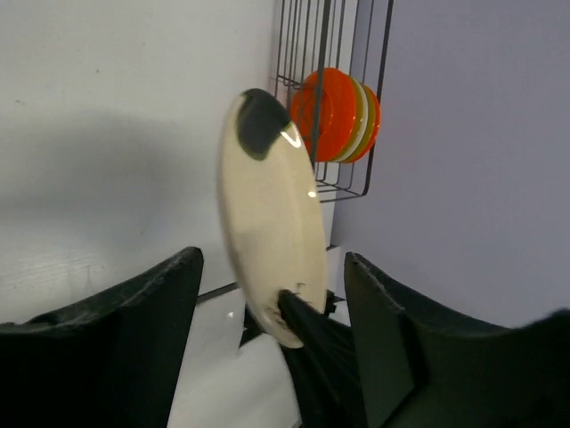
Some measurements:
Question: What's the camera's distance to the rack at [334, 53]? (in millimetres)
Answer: It's roughly 733mm from the lens.

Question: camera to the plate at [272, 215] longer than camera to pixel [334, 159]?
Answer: No.

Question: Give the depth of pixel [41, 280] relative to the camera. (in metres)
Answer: That's 0.327m.

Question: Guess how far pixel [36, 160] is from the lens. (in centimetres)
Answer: It's about 30.6cm away.

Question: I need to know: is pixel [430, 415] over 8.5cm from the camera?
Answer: No.

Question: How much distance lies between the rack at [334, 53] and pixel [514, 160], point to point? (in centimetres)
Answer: Roughly 42.7cm in a straight line.

